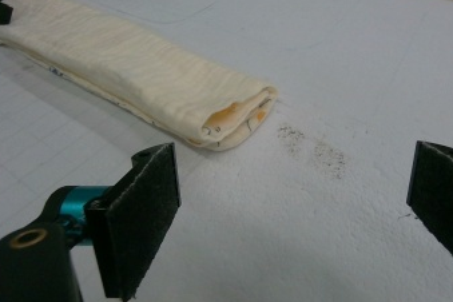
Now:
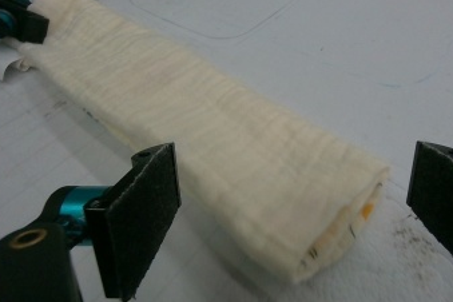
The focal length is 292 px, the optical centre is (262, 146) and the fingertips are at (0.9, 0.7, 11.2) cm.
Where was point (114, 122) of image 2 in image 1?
[77, 65]
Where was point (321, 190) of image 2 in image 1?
[225, 98]
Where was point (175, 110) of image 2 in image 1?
[124, 59]
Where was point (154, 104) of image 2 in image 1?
[107, 56]
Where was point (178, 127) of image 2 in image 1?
[127, 66]
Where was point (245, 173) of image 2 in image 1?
[175, 90]
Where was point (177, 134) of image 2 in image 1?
[126, 69]
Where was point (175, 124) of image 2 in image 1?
[125, 64]
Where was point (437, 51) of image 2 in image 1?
[326, 28]
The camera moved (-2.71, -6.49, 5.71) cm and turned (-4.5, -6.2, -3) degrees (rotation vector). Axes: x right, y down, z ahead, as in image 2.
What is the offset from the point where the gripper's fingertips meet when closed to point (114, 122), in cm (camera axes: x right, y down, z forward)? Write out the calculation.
Match in image 1: (77, 65)
Lens distortion: small
Corrected for the turn = (77, 65) rotated by (4.5, 6.2, 3) degrees = (119, 37)
Disparity in y = 37 - 122 = -85 px
Pixels from centre = 37 - 146 = -109 px
Depth = (focal length × move down - pixels from centre × move ahead) / disparity = (292 × (-6.49) - (-109) × 5.71) / (-85) = (-1895.08 - (-622.39)) / (-85) = -1272.69 / (-85) = 15.0 cm
Right of the camera ≈ -7.7 cm
Down from the camera ≈ -1.3 cm
From the fingertips = (right, down, depth) - fingertips = (-7.7, -1.3, 15.0) - (0.9, 0.7, 11.2) = (-8.6, -2.0, 3.8) cm
Would the fingertips close on that exact spot? no
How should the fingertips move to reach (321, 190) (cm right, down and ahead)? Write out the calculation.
Match in image 1: (225, 98)
Lens distortion: small
Corrected for the turn = (225, 98) rotated by (4.5, 6.2, 3) degrees = (260, 73)
Disparity in y = 73 - 190 = -117 px
Pixels from centre = 73 - 146 = -73 px
Depth = (focal length × move down - pixels from centre × move ahead) / disparity = (292 × (-6.49) - (-73) × 5.71) / (-117) = (-1895.08 - (-416.83)) / (-117) = -1478.25 / (-117) = 12.6 cm
Right of the camera = (x - centre x) × depth / focal length = (321 - 262) × 12.6 / 292 = 2.5 cm
Down from the camera = (y - centre y) × depth / focal length = (190 - 146) × 12.6 / 292 = 1.9 cm
From the fingertips = (right, down, depth) - fingertips = (2.5, 1.9, 12.6) - (0.9, 0.7, 11.2) = (1.6, 1.2, 1.4) cm
Would the fingertips close on that exact spot? maybe
